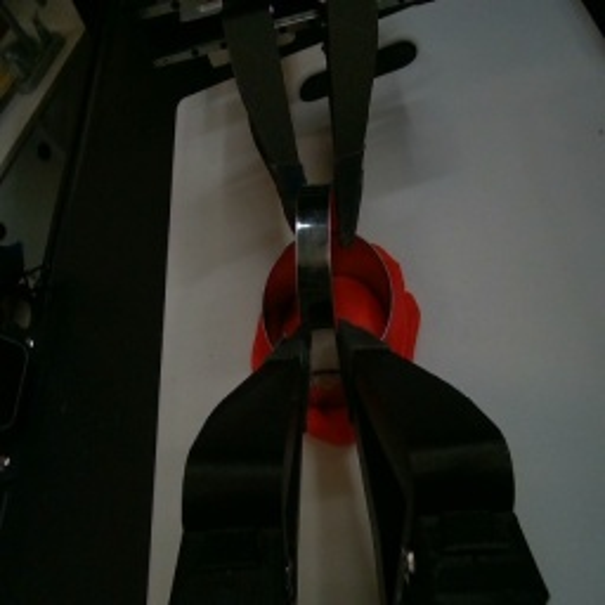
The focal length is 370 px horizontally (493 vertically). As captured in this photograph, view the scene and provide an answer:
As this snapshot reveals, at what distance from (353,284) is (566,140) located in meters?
0.13

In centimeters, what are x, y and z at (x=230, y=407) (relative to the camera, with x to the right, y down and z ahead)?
(-1.7, 1.9, 8.9)

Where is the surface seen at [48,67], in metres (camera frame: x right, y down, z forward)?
(-0.652, -0.458, 0.949)

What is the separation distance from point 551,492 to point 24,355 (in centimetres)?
29.0

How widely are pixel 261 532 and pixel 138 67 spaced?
35.7 centimetres

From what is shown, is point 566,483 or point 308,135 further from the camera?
point 308,135

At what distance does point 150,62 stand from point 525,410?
0.35m

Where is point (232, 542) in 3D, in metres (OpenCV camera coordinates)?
(-0.013, 0.034, 0.069)

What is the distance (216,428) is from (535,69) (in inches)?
9.49

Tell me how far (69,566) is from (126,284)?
0.12 metres

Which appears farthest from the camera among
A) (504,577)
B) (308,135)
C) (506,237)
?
(308,135)

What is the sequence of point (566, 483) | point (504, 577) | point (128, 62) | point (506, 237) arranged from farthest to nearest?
point (128, 62) > point (506, 237) > point (566, 483) > point (504, 577)

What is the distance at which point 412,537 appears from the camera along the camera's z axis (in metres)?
0.07

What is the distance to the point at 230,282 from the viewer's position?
0.22 m

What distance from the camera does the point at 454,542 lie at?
67 mm

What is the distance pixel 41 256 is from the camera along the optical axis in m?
0.29

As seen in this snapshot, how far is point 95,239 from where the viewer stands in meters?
0.27

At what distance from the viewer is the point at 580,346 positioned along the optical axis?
6.19 inches

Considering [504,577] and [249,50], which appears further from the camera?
[249,50]

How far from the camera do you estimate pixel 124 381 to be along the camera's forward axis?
21.5 cm

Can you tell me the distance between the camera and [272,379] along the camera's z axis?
103mm

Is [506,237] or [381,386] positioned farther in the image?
[506,237]

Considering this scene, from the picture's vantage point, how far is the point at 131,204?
0.27 metres
